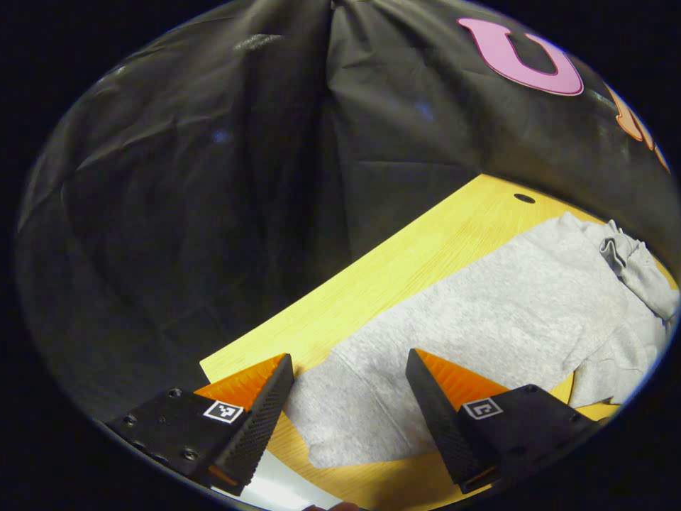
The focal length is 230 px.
Quick one: the surface at [180, 255] or the sleeve near [362, 411], which is farther out from the camera?
surface at [180, 255]
Quick one: the surface at [284, 377] or the surface at [228, 210], which is farther out from the camera?
surface at [228, 210]
Quick one: the surface at [401, 257] or the surface at [372, 228], which is farther out from the camera?
surface at [372, 228]
Quick one: the surface at [262, 226] or the surface at [269, 150], which is farther out from the camera?
surface at [262, 226]
